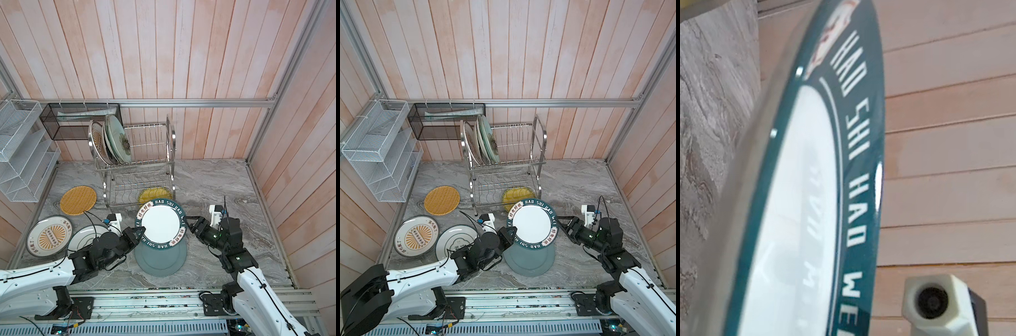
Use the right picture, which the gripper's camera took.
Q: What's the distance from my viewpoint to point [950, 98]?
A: Approximately 76.7 cm.
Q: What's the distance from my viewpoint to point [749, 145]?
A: Approximately 8.4 cm.
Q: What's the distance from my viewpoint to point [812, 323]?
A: Approximately 20.1 cm.
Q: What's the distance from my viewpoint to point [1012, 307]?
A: Approximately 69.5 cm.
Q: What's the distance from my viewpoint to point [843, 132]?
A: Approximately 19.5 cm.
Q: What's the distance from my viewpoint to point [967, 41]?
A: Approximately 78.1 cm.
